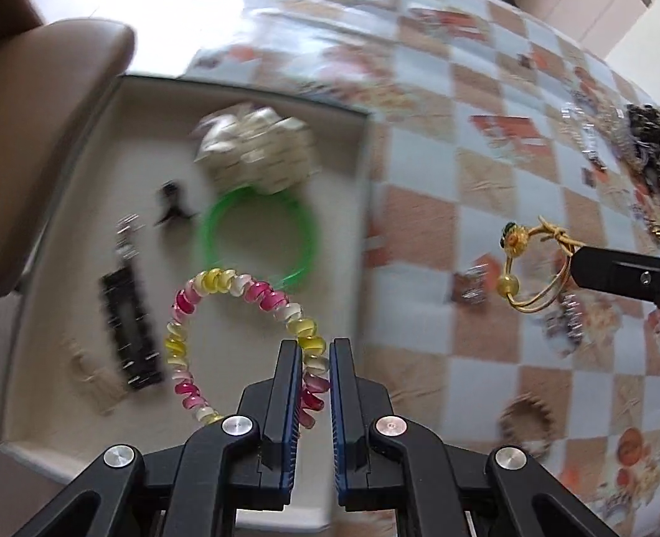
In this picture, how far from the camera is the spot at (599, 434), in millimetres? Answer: 272 mm
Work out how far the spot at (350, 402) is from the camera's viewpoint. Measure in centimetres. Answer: 9.1 cm
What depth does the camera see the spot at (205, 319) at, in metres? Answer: 0.237 m
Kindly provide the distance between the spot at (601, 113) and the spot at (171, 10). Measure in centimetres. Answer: 135.1 cm
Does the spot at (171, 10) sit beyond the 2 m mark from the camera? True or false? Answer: False
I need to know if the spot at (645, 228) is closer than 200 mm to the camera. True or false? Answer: False
